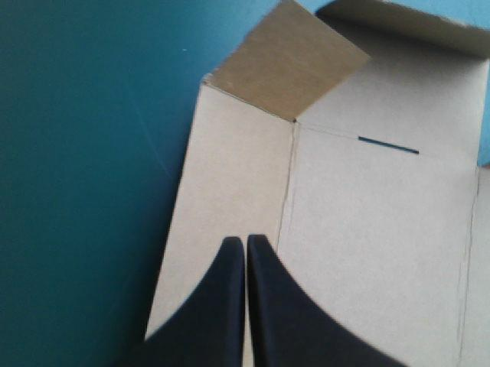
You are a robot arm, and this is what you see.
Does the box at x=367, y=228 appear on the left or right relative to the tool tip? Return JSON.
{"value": "right"}
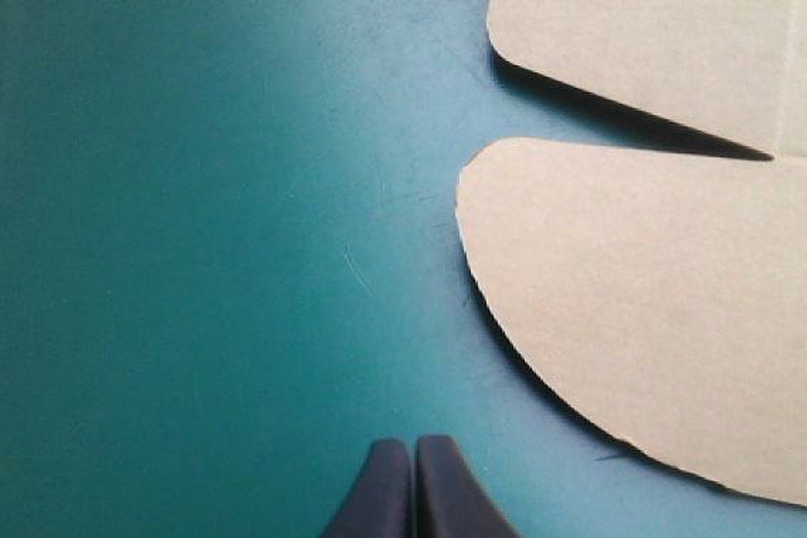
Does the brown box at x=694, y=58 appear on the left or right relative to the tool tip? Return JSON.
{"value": "right"}
